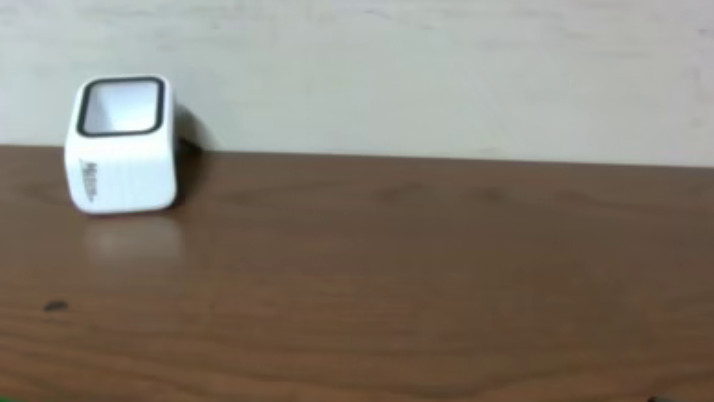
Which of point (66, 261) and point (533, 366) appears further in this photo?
point (66, 261)

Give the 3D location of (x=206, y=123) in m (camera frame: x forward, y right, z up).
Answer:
(0.612, -0.155, 0.079)

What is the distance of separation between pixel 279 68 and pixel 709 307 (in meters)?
0.41

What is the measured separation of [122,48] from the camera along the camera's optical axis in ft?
1.90

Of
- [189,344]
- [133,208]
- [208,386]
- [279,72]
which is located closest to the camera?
[208,386]

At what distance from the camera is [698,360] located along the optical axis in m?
0.35

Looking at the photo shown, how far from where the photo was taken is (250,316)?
1.252ft

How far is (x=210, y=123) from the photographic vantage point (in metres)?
0.61

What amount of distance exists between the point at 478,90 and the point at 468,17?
0.07 m

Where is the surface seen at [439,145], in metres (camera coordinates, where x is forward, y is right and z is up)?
(0.607, 0.082, 0.054)

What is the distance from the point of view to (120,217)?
494 mm

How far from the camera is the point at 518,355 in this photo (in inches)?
13.92

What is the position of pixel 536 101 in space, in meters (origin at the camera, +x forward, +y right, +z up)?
(0.582, 0.170, 0.093)

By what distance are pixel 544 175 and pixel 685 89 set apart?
0.15 m

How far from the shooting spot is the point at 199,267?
1.414ft

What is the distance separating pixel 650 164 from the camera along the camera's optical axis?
0.60m

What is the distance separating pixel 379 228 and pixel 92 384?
0.808ft

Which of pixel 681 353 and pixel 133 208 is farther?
pixel 133 208

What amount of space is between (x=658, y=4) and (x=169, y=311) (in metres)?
0.48

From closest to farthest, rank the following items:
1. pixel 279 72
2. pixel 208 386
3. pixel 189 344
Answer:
pixel 208 386 < pixel 189 344 < pixel 279 72

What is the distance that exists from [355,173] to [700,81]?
0.33 metres

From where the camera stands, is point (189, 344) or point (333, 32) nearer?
point (189, 344)

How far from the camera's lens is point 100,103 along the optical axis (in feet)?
1.71
